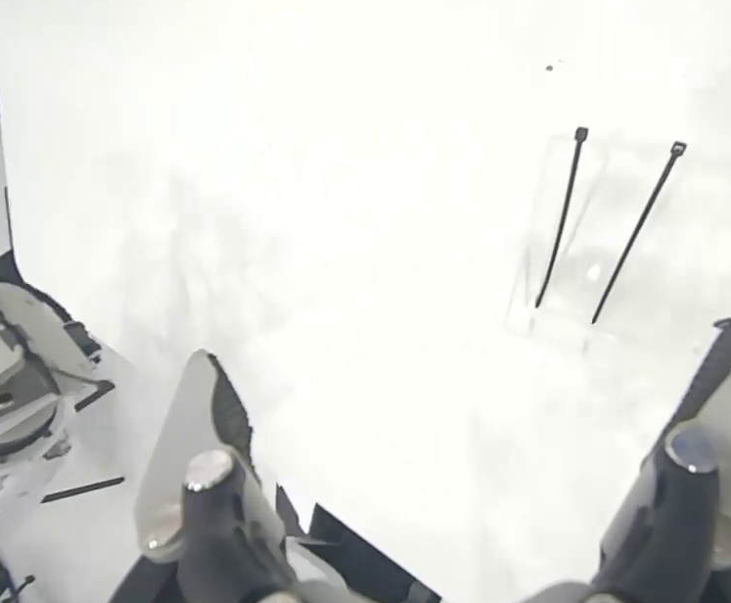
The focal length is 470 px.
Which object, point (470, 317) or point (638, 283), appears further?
point (470, 317)

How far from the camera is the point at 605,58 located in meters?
0.189

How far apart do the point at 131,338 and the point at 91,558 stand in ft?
11.457

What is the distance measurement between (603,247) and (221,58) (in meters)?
0.289

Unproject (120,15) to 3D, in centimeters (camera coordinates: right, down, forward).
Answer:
(-17.8, -21.7, 40.0)

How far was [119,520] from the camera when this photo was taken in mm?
2680

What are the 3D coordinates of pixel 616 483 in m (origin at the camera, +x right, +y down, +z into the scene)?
(0.142, 0.102, 0.217)

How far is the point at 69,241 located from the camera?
1.772 feet

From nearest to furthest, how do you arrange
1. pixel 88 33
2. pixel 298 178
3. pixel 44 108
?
1. pixel 298 178
2. pixel 88 33
3. pixel 44 108

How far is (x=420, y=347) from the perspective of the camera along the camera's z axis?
0.933 feet

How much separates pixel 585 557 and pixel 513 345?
139 millimetres

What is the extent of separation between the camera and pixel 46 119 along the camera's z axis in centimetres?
50.5

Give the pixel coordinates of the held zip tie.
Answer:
[79, 491]

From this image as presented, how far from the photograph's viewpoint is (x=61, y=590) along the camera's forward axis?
153.14 inches

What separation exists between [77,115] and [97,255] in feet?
0.425

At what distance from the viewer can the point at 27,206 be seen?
57.8cm

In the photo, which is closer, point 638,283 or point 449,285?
point 638,283

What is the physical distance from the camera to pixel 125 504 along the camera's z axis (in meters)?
2.556
